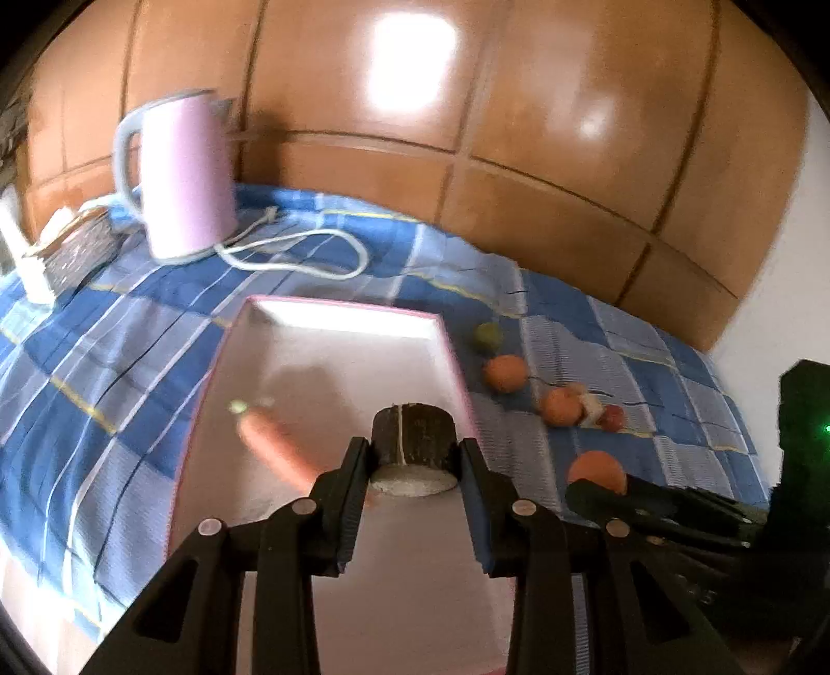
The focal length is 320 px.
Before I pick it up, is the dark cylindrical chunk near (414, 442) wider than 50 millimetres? no
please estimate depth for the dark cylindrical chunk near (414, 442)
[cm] about 10.8 centimetres
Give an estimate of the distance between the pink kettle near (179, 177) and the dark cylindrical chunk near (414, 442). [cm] about 42.1 centimetres
